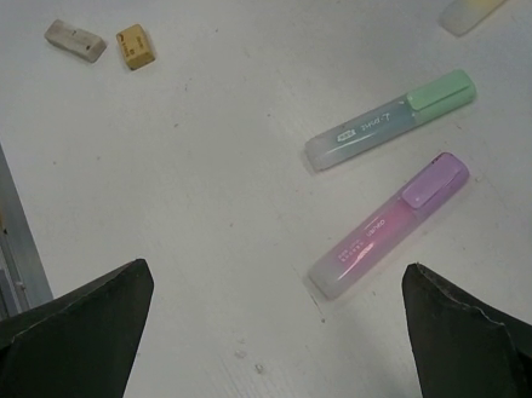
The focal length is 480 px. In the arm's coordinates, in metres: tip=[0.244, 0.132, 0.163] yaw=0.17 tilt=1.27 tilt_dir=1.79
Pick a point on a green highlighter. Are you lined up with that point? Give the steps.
Green highlighter: at (453, 91)
Where the gripper would land if it went straight down: (326, 340)
Error right in the image ≈ 0.088 m
Error up in the image ≈ 0.154 m
Image right, in the arm's axes = (cos(yaw), sin(yaw)) = (cos(0.17), sin(0.17)) = (0.986, 0.169)
Image up, in the arm's axes = (-sin(yaw), cos(yaw)) = (-0.169, 0.986)
Move = error right · image right + error up · image up = 0.088 · (0.986, 0.169) + 0.154 · (-0.169, 0.986) = (0.061, 0.167) m
Goal = tip + move = (0.244, 0.132) + (0.061, 0.167) = (0.305, 0.299) m
Length of the move = √(0.061² + 0.167²) = 0.178 m
Lined up (within 0.02 m)? 0.178 ≥ 0.02, so no
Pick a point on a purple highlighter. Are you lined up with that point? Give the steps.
Purple highlighter: at (339, 269)
Where the gripper would land if it went straight down: (326, 340)
Error right in the image ≈ 0.009 m
Error up in the image ≈ 0.043 m
Image right, in the arm's axes = (cos(yaw), sin(yaw)) = (cos(0.17), sin(0.17)) = (0.986, 0.169)
Image up, in the arm's axes = (-sin(yaw), cos(yaw)) = (-0.169, 0.986)
Move = error right · image right + error up · image up = 0.009 · (0.986, 0.169) + 0.043 · (-0.169, 0.986) = (0.002, 0.044) m
Goal = tip + move = (0.244, 0.132) + (0.002, 0.044) = (0.246, 0.176) m
Length of the move = √(0.002² + 0.044²) = 0.044 m
Lined up (within 0.02 m)? 0.044 ≥ 0.02, so no
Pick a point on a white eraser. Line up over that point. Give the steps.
White eraser: at (62, 34)
Where the gripper would land if it went straight down: (326, 340)
Error right in the image ≈ -0.219 m
Error up in the image ≈ 0.257 m
Image right, in the arm's axes = (cos(yaw), sin(yaw)) = (cos(0.17), sin(0.17)) = (0.986, 0.169)
Image up, in the arm's axes = (-sin(yaw), cos(yaw)) = (-0.169, 0.986)
Move = error right · image right + error up · image up = -0.219 · (0.986, 0.169) + 0.257 · (-0.169, 0.986) = (-0.259, 0.216) m
Goal = tip + move = (0.244, 0.132) + (-0.259, 0.216) = (-0.015, 0.348) m
Length of the move = √((-0.259)² + 0.216²) = 0.337 m
Lined up before the move (within 0.02 m)? 0.337 ≥ 0.02, so no
